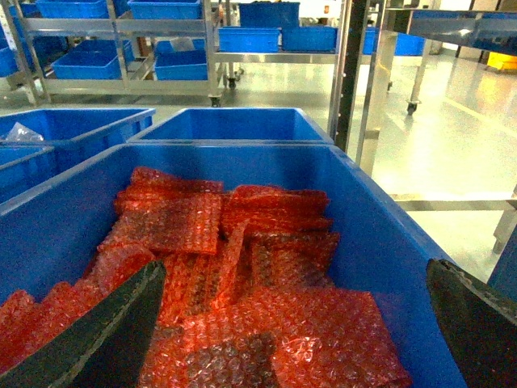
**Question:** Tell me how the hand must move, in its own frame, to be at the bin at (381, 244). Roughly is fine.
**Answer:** Right: 4 in / down: 4 in / forward: 6 in

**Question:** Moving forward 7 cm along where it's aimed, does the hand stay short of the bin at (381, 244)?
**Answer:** Yes

